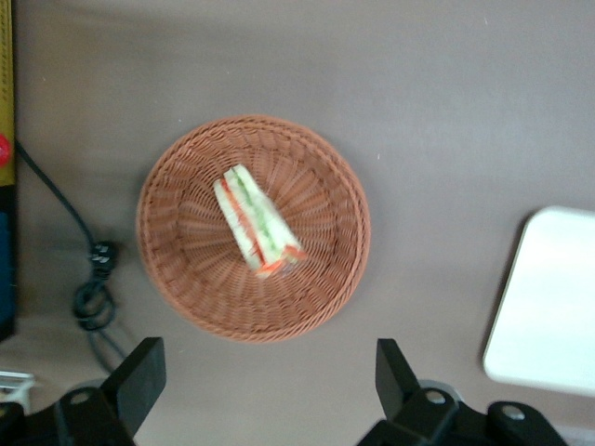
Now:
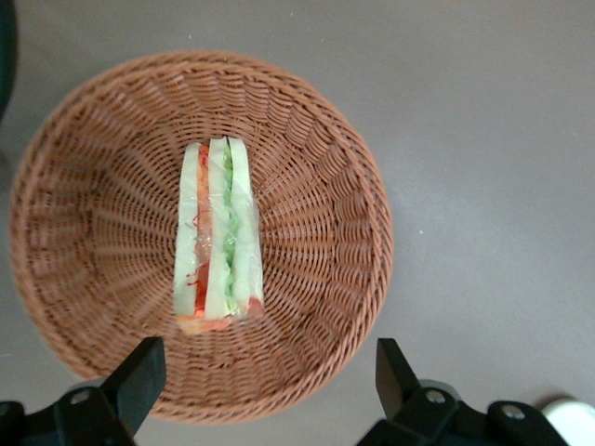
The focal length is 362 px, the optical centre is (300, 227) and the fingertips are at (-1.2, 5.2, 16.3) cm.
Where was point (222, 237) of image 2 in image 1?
[256, 223]
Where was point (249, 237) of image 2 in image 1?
[270, 216]
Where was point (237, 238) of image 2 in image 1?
[264, 220]
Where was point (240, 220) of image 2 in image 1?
[261, 210]
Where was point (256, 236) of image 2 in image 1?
[274, 213]
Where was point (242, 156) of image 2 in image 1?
[245, 175]
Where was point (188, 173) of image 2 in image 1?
[222, 199]
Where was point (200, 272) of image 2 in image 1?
[255, 246]
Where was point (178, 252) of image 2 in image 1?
[238, 241]
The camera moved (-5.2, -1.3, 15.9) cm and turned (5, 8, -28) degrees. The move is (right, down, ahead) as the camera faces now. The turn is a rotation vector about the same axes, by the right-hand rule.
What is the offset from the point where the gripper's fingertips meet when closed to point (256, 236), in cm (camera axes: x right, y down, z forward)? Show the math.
In image 1: (274, 213)
Lens distortion: small
Corrected for the turn = (274, 213) rotated by (-5, -8, 28) degrees = (227, 220)
Parallax in x = 227 − 256 = -29 px
Pixels from centre = 227 − 300 = -73 px
Depth = (focal length × move right − pixels from centre × move ahead) / parallax = (362 × (-5.2) − (-73) × 15.9) / (-29) = (-1882.4 − (-1160.7)) / (-29) = -721.7 / (-29) = 24.9 cm
Right of the camera = (x − centre x) × depth / focal length = (256 − 300) × 24.9 / 362 = -3.0 cm
Down from the camera = (y − centre y) × depth / focal length = (236 − 227) × 24.9 / 362 = 0.6 cm
From the fingertips = (right, down, depth) − fingertips = (-3.0, 0.6, 24.9) − (-1.2, 5.2, 16.3) = (-1.8, -4.6, 8.6) cm
Between the fingers? no
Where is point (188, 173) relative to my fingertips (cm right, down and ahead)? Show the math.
In image 1: (222, 199)
Lens distortion: small
Corrected for the turn = (222, 199) rotated by (-5, -8, 28) degrees = (186, 182)
Parallax in y = 182 − 173 = 9 px, too small to triangulate
Depth by eye ≈ 26.1 cm
Right of the camera = (x − centre x) × depth / focal length = (188 − 300) × 26.1 / 362 = -8.1 cm
Down from the camera = (y − centre y) × depth / focal length = (173 − 227) × 26.1 / 362 = -3.9 cm
From the fingertips = (right, down, depth) − fingertips = (-8.1, -3.9, 26.1) − (-1.2, 5.2, 16.3) = (-6.9, -9.1, 9.8) cm
Between the fingers? no
